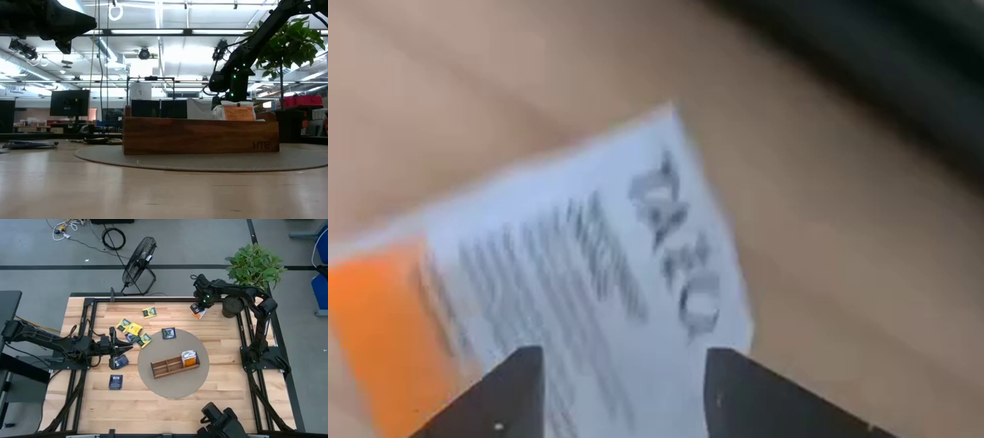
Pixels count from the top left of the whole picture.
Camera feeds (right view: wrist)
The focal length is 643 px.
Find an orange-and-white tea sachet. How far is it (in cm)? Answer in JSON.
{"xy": [540, 309], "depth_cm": 12.8}
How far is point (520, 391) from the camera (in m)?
0.085
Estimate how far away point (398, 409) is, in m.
0.133
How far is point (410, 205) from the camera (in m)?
0.125
